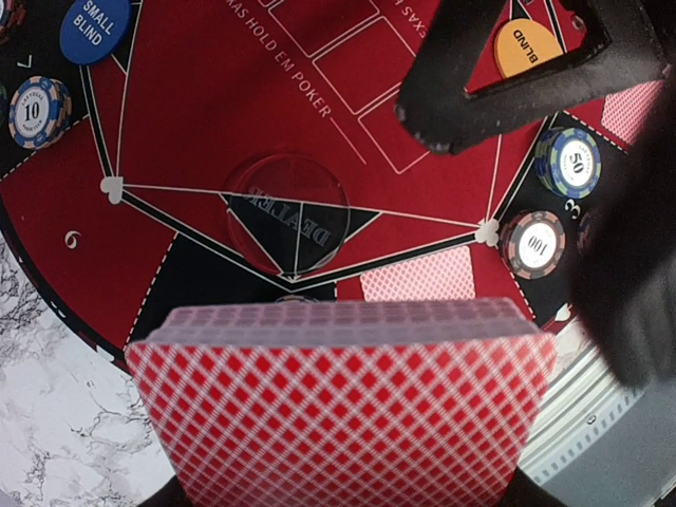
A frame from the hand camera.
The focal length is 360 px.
- pixel (89, 66) depth estimate: 14.2 cm
- pixel (469, 228) depth estimate: 18.7 cm
- pixel (522, 260) depth estimate: 18.1 cm
- pixel (525, 35) depth estimate: 15.6 cm
- pixel (547, 151) depth estimate: 16.7 cm
- pixel (173, 289) depth estimate: 18.2 cm
